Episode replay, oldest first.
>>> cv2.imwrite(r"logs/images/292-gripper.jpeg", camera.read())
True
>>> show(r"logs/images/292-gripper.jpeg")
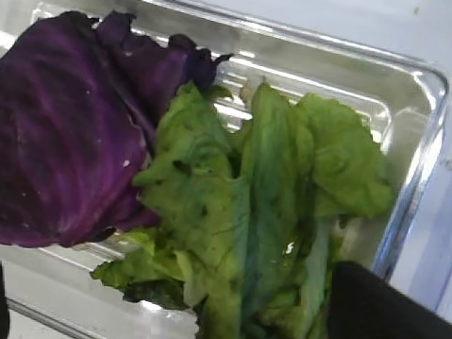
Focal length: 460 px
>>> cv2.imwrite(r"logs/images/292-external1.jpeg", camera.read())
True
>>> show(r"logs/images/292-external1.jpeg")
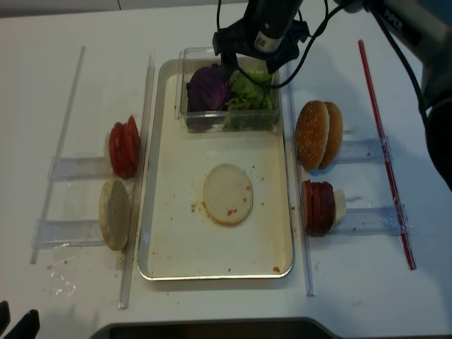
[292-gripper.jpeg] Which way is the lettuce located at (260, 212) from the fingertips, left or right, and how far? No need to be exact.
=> 36 millimetres right
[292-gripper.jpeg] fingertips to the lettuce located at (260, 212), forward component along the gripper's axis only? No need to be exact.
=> 60 millimetres
